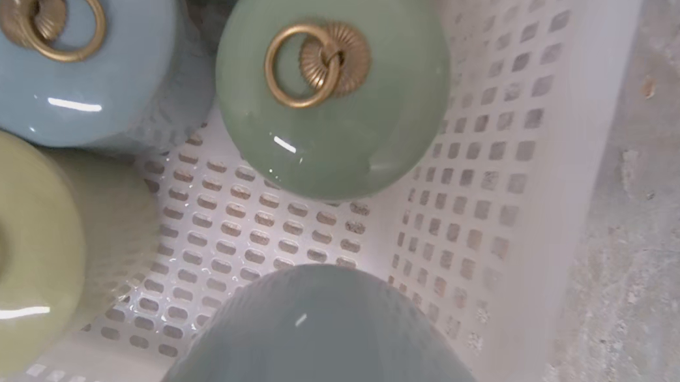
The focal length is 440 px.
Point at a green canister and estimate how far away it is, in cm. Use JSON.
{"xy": [334, 51], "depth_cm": 13.7}
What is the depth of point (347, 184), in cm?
14.9
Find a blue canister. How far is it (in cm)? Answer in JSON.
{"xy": [73, 54], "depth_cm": 14.2}
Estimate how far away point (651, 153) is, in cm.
24.2
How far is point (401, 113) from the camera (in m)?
0.145
